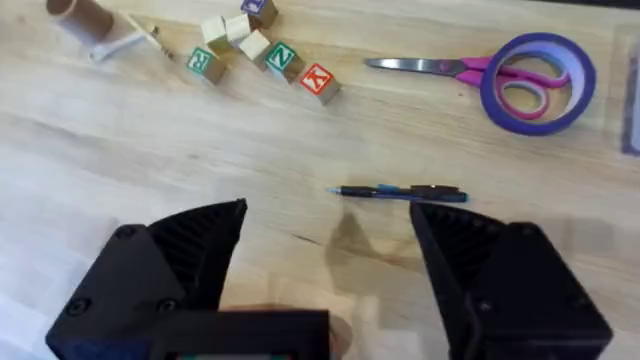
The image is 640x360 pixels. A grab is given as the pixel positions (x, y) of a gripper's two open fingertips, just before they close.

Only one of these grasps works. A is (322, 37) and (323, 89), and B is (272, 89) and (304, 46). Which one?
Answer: B

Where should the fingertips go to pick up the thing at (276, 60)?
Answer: [[275, 89], [298, 45]]

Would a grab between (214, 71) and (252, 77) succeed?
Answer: No

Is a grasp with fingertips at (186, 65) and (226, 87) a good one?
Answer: Yes

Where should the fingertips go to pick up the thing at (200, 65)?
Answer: [[180, 77], [234, 78]]

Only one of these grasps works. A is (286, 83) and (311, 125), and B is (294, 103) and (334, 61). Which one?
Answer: B

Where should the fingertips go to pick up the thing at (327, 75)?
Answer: [[296, 93], [348, 87]]

